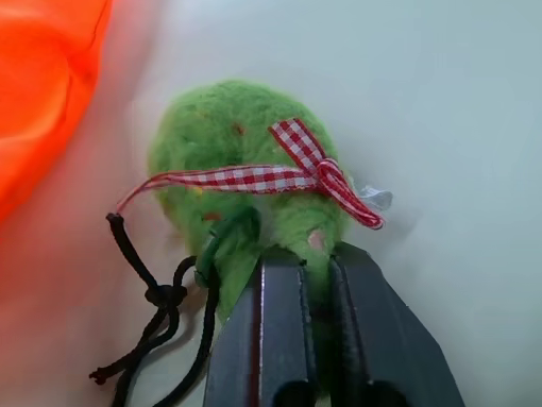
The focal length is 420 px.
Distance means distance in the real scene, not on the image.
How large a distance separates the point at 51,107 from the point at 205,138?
64mm

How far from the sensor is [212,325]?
106 millimetres

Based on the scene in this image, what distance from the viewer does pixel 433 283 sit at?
0.106 meters

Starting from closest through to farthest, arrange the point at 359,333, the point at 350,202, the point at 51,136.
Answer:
the point at 359,333 → the point at 350,202 → the point at 51,136

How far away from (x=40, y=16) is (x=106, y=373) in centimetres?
12.2

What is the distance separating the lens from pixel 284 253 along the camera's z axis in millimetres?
85

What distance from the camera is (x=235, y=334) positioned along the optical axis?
6.4 centimetres

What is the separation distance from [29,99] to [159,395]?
4.10 inches

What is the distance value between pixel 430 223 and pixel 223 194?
0.185 ft

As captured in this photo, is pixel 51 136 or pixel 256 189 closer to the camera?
pixel 256 189

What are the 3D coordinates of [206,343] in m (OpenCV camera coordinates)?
(-0.016, 0.036, 0.106)

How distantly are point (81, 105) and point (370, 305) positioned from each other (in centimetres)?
12.4

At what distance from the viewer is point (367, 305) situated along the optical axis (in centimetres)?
6.8

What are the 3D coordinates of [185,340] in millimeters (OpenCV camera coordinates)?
(-23, 36, 110)

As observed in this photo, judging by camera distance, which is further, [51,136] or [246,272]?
[51,136]

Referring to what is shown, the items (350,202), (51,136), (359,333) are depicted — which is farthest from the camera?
(51,136)

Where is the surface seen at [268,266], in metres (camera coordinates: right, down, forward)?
(0.000, 0.012, 0.078)

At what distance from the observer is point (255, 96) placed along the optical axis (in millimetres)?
108

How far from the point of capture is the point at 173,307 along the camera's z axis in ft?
0.363

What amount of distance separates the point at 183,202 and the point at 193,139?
1.6 centimetres

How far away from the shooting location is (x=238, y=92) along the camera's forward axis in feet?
0.355

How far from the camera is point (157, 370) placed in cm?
10.5
